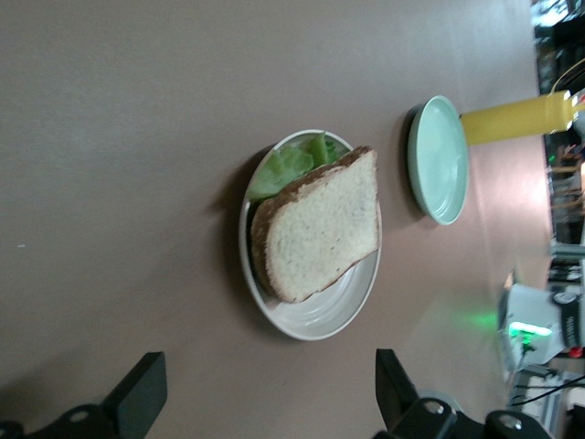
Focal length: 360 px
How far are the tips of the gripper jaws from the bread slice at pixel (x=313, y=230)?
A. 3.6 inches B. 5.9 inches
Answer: B.
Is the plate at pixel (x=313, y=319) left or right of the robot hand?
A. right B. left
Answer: A.
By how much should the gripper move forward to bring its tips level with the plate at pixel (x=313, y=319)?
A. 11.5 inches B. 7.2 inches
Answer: B.
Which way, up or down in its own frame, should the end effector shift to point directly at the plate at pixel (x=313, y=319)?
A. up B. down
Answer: B.
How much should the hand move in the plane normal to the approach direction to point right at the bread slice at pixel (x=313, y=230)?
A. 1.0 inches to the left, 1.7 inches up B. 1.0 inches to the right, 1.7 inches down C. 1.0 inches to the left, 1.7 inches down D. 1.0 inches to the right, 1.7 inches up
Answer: D.
